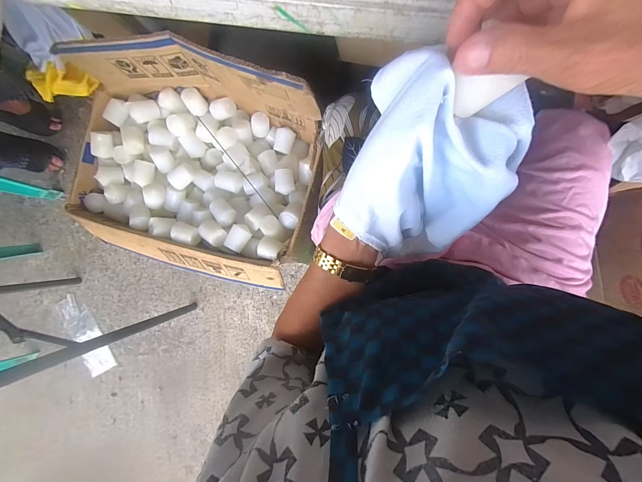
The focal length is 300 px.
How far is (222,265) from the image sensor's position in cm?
54.9

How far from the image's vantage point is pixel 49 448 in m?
1.234

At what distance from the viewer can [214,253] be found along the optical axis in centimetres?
53.9

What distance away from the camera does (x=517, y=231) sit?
0.393 m

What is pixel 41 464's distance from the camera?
1234mm

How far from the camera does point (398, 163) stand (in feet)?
0.630

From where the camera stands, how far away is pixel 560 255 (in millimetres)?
373

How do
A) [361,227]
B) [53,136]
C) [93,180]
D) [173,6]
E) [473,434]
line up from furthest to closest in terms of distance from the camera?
[53,136] → [93,180] → [173,6] → [361,227] → [473,434]

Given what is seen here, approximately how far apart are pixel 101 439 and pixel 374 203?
1492mm

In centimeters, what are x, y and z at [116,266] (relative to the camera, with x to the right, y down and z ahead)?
(-75.3, 9.4, 109.5)

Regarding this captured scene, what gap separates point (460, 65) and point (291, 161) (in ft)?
1.497

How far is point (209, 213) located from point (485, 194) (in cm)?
49.1

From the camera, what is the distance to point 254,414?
8.36 inches

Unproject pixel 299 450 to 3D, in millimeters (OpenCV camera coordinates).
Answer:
(-11, 110, 156)

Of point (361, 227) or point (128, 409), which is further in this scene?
point (128, 409)

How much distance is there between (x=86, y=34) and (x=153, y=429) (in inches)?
50.92

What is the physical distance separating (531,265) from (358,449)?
0.342 meters

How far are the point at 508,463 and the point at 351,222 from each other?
0.164 metres

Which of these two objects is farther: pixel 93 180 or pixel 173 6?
pixel 93 180

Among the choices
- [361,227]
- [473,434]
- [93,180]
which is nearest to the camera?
[473,434]

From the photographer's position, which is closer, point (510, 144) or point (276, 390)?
point (510, 144)

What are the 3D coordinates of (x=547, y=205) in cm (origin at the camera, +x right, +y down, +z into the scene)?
(29.2, -4.6, 38.4)

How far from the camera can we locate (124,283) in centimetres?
108.6
